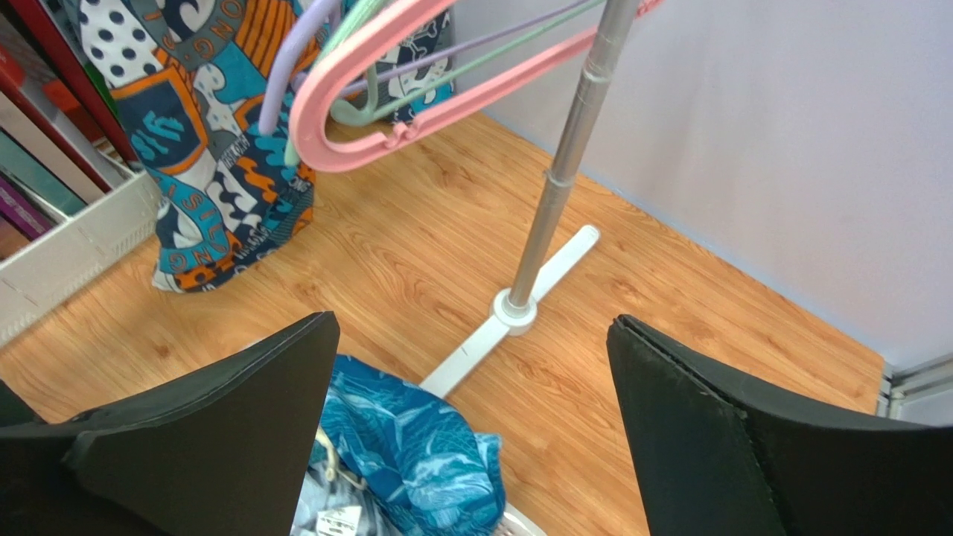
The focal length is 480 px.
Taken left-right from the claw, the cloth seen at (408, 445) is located 0.052 m left.
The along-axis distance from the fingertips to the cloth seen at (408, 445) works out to 0.059 m.
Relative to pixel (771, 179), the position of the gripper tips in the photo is lower.
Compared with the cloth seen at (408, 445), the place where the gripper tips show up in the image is higher.
